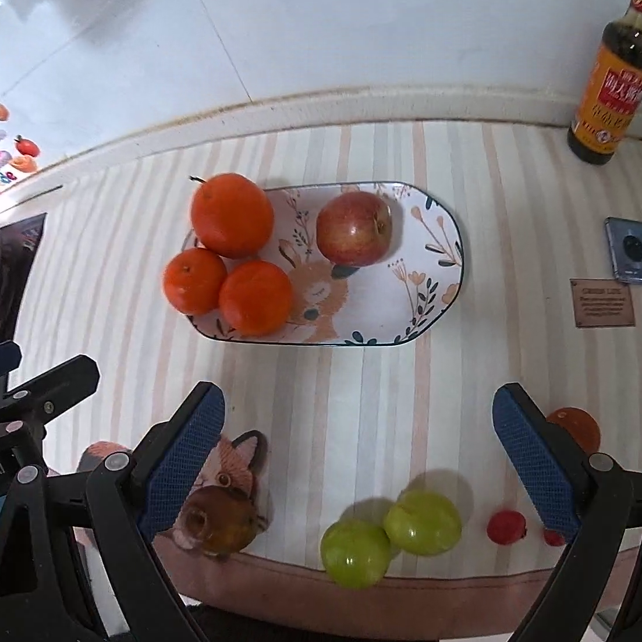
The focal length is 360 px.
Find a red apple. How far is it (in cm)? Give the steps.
Position in the image: (354, 228)
Edge pixels: (353, 191), (355, 268)
Size in the image = sqrt((355 - 353)**2 + (268 - 191)**2) = 77 px
True size ~ 6.4 cm
Distance = focal length * true size / size in the image = 360 * 6.4 / 77 = 29.9 cm
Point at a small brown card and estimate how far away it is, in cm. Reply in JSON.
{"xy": [603, 304], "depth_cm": 29.4}
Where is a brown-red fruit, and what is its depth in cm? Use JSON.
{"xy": [220, 527], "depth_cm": 22.6}
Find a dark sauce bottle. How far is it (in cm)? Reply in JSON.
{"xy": [619, 72], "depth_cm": 22.6}
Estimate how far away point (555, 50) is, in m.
0.283
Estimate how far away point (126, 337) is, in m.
0.356
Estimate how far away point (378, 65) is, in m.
0.342
